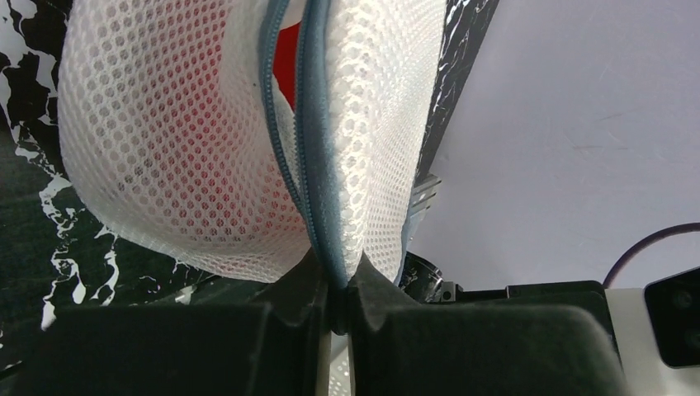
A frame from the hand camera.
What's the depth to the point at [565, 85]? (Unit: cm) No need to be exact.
51 centimeters
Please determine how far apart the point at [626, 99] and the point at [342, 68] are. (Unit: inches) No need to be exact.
21 inches
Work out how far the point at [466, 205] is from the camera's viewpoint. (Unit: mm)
649 millimeters
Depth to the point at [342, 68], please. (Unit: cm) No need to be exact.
9 centimeters
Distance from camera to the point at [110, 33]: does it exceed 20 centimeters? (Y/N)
N
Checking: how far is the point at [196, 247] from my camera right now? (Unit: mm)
150 millimeters
